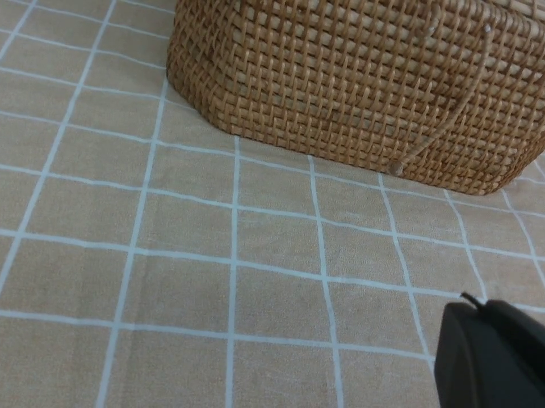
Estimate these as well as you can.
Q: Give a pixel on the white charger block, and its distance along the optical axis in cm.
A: Not in this picture.
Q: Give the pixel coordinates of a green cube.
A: No green cube in view.
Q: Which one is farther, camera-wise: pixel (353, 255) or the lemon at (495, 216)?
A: Lemon not visible.
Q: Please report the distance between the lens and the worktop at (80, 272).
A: Roughly 21.8 centimeters.
